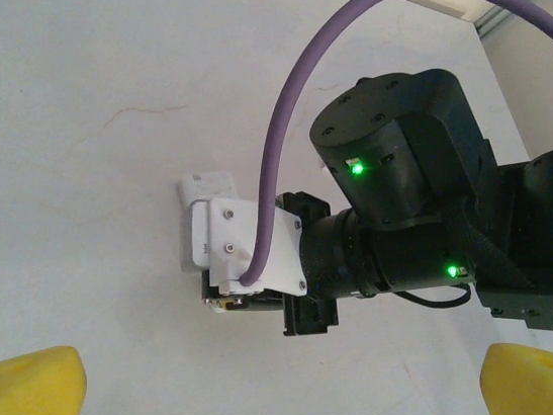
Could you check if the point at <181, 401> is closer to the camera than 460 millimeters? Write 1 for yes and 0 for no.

1

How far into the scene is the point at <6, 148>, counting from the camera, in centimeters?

I'd estimate 32 centimeters.

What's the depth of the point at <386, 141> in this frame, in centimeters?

Approximately 18 centimeters.

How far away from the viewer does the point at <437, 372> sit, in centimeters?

About 44 centimeters.

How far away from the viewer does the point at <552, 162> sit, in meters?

0.20 meters.

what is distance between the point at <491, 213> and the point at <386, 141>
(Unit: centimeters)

They're about 7 centimeters apart.

